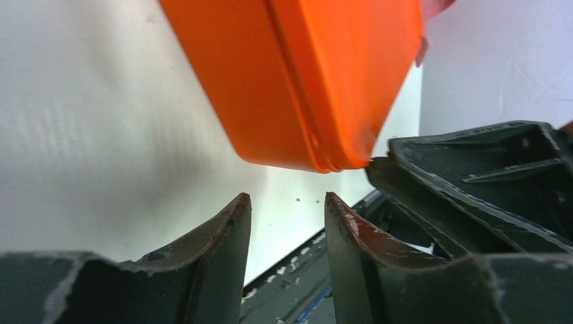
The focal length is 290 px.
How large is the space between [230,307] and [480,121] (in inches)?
26.07

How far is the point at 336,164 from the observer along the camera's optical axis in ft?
0.445

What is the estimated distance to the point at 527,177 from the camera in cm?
14.3

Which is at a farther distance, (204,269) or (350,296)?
(350,296)

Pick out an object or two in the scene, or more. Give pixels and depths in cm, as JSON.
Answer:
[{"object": "box", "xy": [297, 81], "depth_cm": 11.4}]

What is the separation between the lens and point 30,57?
0.298 ft

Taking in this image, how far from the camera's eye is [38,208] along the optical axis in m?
0.096

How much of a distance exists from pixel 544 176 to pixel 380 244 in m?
0.116

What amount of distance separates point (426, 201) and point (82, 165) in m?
0.156

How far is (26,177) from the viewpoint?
3.65 inches

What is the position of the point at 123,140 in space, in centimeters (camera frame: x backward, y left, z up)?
(-11.6, 6.7, 0.9)

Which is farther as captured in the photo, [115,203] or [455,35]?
[455,35]

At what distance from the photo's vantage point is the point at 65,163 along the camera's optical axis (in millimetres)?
101

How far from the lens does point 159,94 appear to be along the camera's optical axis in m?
0.127

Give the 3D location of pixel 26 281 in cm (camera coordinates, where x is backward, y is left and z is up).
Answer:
(-3.2, 2.9, -1.3)

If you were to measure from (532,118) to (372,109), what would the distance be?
0.571 metres

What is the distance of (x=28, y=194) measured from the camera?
9.4cm

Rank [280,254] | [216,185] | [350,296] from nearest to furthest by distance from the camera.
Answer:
[350,296], [216,185], [280,254]
